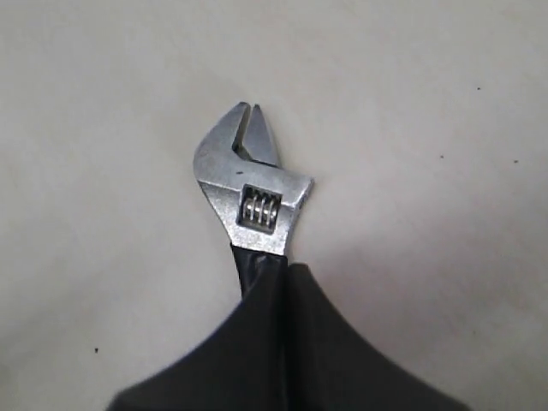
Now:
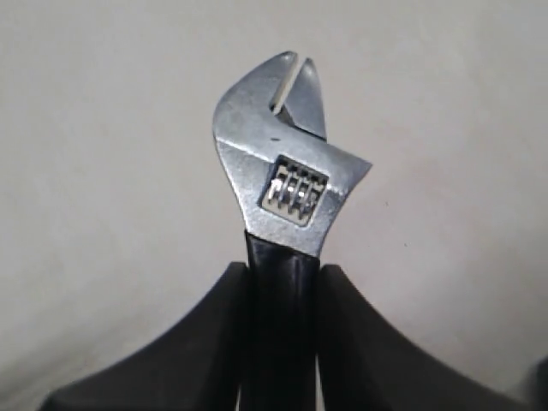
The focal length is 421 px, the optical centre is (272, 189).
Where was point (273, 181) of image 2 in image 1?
moved
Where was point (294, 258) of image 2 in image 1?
moved
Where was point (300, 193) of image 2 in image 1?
moved
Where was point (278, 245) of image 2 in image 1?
moved
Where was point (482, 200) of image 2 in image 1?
out of view
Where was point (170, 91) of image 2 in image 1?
out of view
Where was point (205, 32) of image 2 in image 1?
out of view
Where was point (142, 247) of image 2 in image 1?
[44, 179]
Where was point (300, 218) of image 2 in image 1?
moved
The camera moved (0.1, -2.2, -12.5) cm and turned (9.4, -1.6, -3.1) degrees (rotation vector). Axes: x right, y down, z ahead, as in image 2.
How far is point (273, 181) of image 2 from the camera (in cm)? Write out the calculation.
Same point in image 1: it moved, so can't triangulate
Estimated depth: about 10.9 cm
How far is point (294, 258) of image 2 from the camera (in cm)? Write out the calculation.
Same point in image 1: it moved, so can't triangulate
Estimated depth: about 10.8 cm
